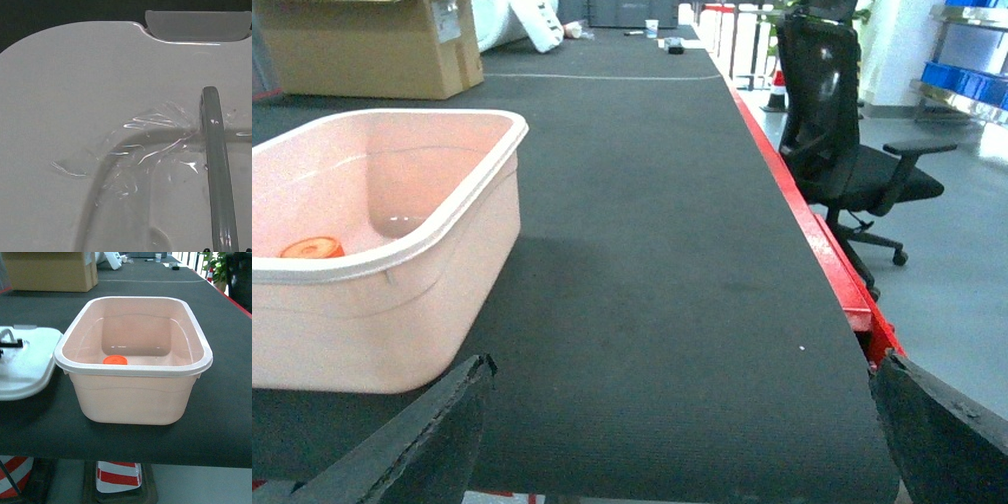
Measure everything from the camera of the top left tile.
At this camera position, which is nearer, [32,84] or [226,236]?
[226,236]

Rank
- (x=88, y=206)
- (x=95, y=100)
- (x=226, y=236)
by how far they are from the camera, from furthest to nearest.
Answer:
(x=95, y=100) → (x=88, y=206) → (x=226, y=236)

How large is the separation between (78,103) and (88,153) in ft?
0.11

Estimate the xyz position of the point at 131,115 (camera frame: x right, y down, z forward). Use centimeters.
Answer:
(0.2, -0.4, 17.8)

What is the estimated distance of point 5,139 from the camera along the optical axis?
0.17 m

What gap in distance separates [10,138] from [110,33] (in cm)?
8.3

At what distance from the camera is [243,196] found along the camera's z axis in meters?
0.14

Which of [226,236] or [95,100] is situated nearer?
[226,236]

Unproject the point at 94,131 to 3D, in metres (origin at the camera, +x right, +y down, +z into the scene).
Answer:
(-0.013, 0.002, 0.173)

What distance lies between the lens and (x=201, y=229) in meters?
0.13

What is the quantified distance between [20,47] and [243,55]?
0.373 feet

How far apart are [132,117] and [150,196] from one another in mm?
43

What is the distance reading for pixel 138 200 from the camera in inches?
5.71

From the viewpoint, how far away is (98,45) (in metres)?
0.22

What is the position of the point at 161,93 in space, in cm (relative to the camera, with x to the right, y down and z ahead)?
(1.6, -1.4, 18.6)

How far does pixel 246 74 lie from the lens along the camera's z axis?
190mm

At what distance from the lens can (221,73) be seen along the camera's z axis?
192 mm

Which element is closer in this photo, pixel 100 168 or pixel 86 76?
pixel 100 168

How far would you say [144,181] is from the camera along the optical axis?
151 mm

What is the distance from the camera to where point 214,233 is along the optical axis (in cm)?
9.0

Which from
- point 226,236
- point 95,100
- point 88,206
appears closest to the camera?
point 226,236

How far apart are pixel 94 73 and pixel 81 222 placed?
0.09 m
